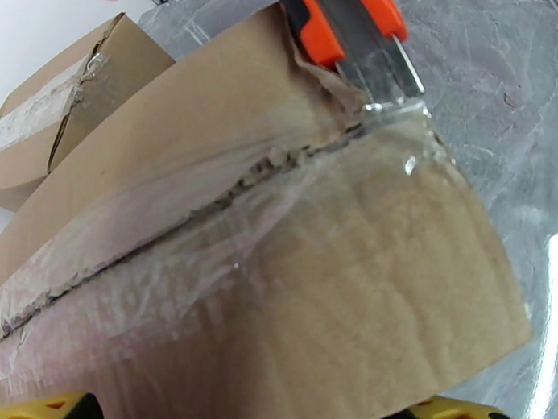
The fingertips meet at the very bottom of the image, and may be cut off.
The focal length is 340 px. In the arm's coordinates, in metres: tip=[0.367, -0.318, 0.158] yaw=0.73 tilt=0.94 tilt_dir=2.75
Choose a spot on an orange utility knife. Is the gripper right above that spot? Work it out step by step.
Orange utility knife: pixel (344, 25)
Where the gripper would land: (248, 411)
Gap right in the image ≈ 0.048 m
Gap up in the image ≈ 0.095 m
Image right, in the arm's axes = (cos(yaw), sin(yaw)) = (cos(0.73), sin(0.73)) = (0.745, 0.667)
Image up, in the arm's axes = (-sin(yaw), cos(yaw)) = (-0.667, 0.745)
Move = gap right × image right + gap up × image up = 0.048 × (0.745, 0.667) + 0.095 × (-0.667, 0.745) = (-0.028, 0.103) m
New position = tip + move = (0.367, -0.318) + (-0.028, 0.103) = (0.339, -0.215) m
Length of the move = √((-0.028)² + 0.103²) = 0.107 m
Lined up (within 0.02 m)? 0.107 ≥ 0.02, so no
